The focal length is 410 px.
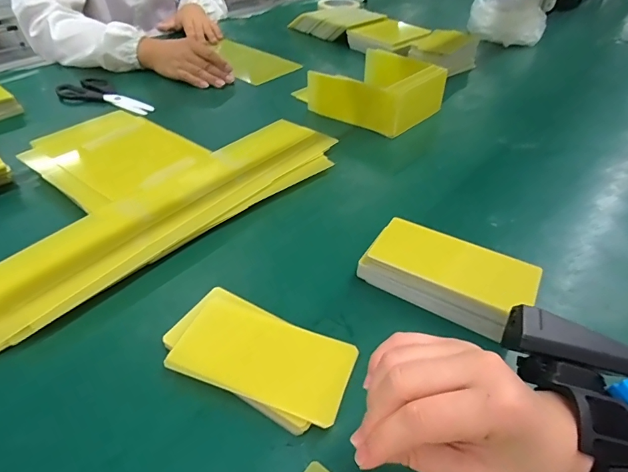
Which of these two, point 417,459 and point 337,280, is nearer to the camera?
point 417,459

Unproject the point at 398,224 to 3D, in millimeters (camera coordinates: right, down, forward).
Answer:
(84, -12, 408)

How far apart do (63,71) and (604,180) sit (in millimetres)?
932

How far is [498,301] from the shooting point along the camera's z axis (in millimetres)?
336

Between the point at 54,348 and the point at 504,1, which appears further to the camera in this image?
the point at 504,1

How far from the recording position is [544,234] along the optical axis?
47.0cm

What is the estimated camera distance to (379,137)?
2.063 ft

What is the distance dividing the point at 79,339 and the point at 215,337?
0.411 feet

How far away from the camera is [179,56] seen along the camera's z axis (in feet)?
2.439

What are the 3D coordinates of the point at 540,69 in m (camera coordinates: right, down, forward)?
(0.521, -0.381, 0.944)

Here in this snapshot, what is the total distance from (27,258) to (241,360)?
0.758 feet

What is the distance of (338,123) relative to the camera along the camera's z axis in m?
0.660

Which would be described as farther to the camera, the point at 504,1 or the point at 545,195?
the point at 504,1

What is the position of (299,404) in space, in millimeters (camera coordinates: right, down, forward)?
(-10, 120, 292)

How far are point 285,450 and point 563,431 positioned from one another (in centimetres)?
17.1

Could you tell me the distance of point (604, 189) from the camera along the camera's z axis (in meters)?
0.523

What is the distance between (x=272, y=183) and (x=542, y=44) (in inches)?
33.54

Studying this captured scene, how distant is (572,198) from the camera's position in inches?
20.09

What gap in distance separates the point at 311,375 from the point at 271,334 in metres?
0.048

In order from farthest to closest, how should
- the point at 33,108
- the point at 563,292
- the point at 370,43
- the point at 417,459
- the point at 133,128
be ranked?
the point at 370,43
the point at 33,108
the point at 133,128
the point at 563,292
the point at 417,459

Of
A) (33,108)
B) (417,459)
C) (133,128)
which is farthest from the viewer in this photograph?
(33,108)

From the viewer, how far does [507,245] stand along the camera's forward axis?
17.66 inches

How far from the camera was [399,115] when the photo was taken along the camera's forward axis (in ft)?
2.006
